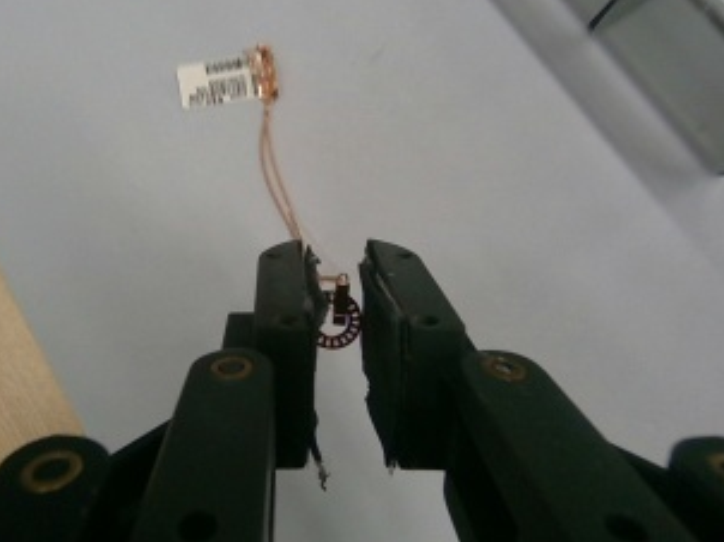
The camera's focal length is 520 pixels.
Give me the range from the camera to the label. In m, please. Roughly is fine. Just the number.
0.18
